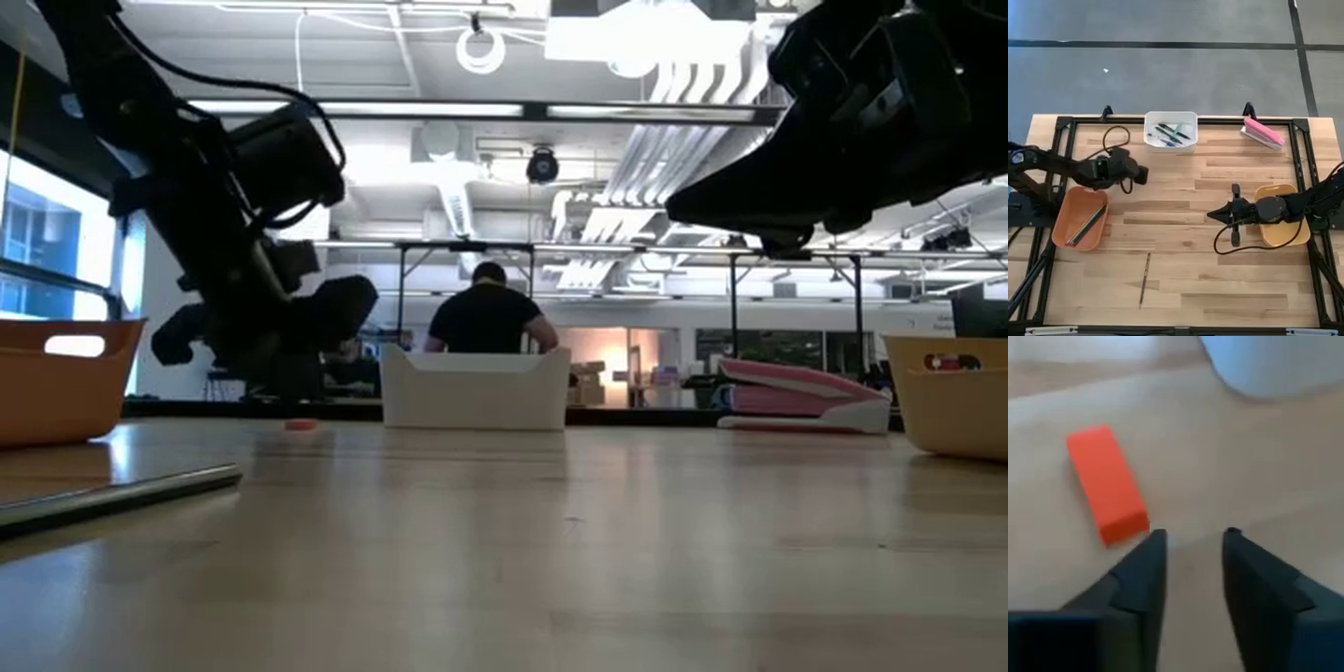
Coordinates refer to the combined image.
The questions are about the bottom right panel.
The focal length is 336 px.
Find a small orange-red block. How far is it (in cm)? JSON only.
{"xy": [1106, 484], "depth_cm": 13.5}
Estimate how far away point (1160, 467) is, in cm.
14.6
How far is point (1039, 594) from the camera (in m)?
0.121
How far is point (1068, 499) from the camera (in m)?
0.136
